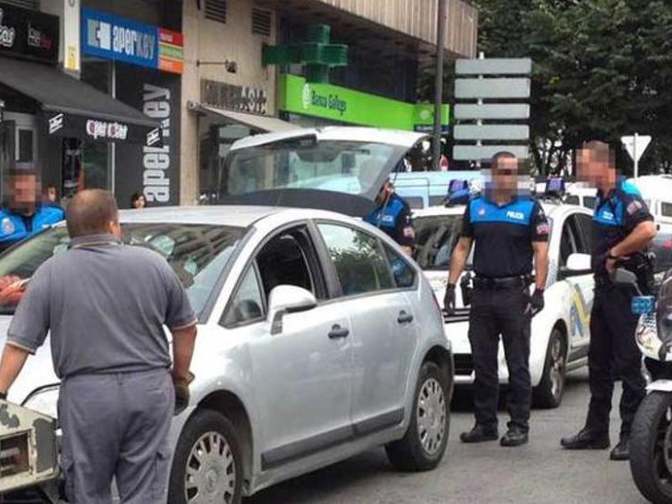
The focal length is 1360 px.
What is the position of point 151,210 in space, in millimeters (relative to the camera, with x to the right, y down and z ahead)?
(-950, -215, 6983)

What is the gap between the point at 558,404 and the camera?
10.2m

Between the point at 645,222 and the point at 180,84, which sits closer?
the point at 645,222

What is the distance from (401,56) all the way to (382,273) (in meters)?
27.3

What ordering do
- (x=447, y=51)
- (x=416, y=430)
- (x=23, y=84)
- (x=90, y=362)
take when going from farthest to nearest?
(x=447, y=51)
(x=23, y=84)
(x=416, y=430)
(x=90, y=362)

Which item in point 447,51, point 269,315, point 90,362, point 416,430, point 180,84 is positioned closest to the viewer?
point 90,362

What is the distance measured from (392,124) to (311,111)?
592 centimetres

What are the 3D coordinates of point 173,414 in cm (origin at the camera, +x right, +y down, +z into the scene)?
(-57, 57, 478)

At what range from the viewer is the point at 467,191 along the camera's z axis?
14165mm

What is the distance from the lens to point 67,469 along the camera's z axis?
4562 mm

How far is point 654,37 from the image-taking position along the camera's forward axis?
1688 inches

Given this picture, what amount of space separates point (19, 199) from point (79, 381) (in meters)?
4.18

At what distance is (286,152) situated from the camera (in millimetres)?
14148

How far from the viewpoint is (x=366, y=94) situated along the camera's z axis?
1240 inches

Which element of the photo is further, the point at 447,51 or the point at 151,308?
the point at 447,51

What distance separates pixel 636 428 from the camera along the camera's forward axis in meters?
6.45

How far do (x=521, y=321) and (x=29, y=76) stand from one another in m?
11.2

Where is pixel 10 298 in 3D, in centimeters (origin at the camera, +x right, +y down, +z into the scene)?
(-148, 21, 616)

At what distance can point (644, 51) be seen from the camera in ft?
143

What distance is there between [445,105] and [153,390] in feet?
111

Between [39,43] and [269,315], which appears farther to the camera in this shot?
[39,43]

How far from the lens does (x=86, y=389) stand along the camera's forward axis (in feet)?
14.8

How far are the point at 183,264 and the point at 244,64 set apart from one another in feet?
63.4
